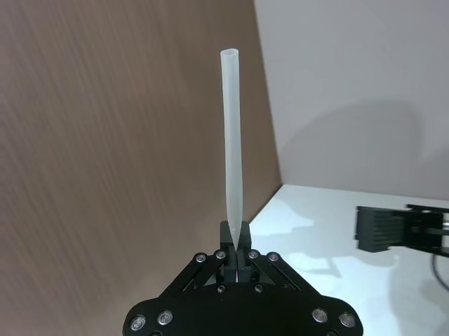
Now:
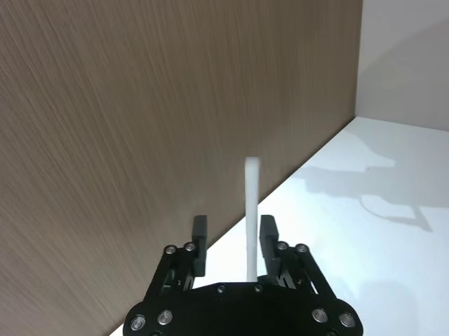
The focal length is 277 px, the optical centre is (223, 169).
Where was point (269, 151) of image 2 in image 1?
[209, 224]
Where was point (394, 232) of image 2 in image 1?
[314, 282]
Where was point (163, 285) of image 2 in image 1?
on the gripper
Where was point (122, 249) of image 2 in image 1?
[76, 332]
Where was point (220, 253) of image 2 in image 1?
hidden
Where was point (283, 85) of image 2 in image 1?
[214, 169]
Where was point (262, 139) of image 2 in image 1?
[200, 215]
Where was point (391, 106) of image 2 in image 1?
[307, 174]
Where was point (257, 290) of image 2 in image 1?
on the gripper
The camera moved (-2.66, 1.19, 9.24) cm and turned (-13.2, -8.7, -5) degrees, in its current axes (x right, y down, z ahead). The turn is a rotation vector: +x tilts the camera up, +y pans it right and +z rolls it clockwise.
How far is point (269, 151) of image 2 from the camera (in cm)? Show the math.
Same point in image 1: (209, 224)
Lens distortion: small
Corrected for the turn = (209, 224) rotated by (13.2, 8.7, 5) degrees = (249, 160)
Disparity in x = 249 - 269 = -20 px
Pixels from centre = 249 - 223 = 26 px
Depth = (focal length * move right - pixels from centre * move ahead) / disparity = (277 * (-2.66) - 26 * 9.24) / (-20) = (-736.82 - 240.24) / (-20) = -977.06 / (-20) = 48.9 cm
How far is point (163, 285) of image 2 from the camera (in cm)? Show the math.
Same point in image 1: it moves with the camera, so can't triangulate
Estimated depth: about 14.7 cm
